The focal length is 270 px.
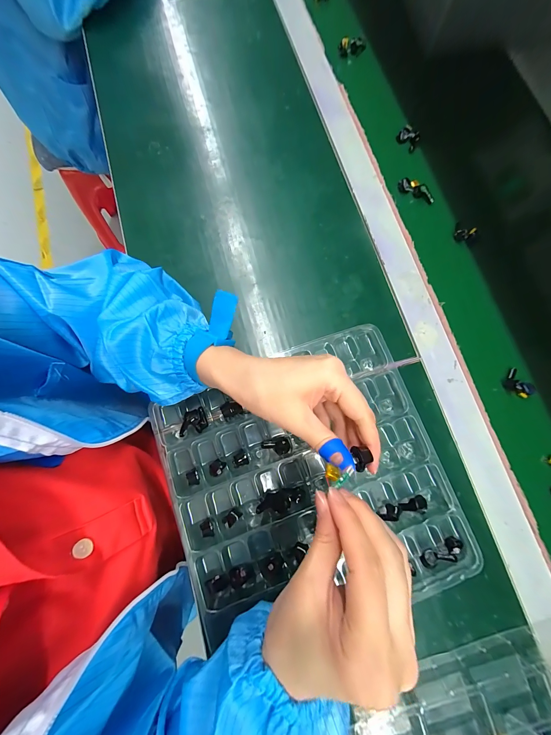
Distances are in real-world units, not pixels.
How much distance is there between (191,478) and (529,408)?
0.719 meters

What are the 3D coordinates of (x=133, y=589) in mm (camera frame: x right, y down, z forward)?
(-105, 163, 202)

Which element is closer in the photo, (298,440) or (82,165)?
(298,440)

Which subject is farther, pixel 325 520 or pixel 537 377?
pixel 537 377

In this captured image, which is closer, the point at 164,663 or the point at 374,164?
the point at 164,663

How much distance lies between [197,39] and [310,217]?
1.073 feet

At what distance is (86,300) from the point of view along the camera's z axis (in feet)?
0.761

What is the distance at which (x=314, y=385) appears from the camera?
0.190 metres

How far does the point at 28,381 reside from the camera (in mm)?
221

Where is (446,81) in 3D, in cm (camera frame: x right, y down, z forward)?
(30.5, -50.8, 48.7)

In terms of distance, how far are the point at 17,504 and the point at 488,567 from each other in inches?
15.52

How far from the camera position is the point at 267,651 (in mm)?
163

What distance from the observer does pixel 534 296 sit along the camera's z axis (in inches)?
30.44

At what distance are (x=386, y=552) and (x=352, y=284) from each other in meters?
0.275

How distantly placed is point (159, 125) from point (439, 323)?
454 millimetres

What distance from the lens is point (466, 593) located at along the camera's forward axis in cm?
26.7

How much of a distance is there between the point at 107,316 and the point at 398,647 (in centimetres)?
28.2

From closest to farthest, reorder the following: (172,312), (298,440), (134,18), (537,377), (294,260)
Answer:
1. (172,312)
2. (298,440)
3. (294,260)
4. (134,18)
5. (537,377)

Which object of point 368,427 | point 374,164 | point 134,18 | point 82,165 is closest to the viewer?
point 368,427

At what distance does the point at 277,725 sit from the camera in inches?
5.98

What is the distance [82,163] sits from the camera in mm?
658

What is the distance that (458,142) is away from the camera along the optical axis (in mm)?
581

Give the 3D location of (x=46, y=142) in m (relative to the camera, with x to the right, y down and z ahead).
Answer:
(-0.515, -0.507, 0.618)
